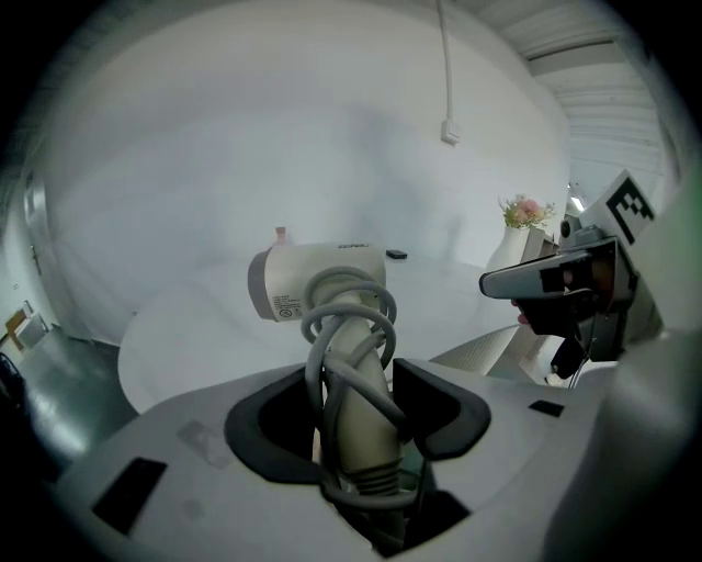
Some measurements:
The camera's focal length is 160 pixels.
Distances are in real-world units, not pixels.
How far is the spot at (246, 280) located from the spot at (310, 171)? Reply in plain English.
Roughly 43.0 centimeters in a straight line.
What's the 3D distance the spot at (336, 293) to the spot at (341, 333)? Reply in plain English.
Estimated: 3.1 centimeters.
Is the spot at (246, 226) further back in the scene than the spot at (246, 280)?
Yes
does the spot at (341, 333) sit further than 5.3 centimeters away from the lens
Yes
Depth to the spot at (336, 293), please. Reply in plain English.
The spot at (336, 293) sits about 12.5 centimeters away.
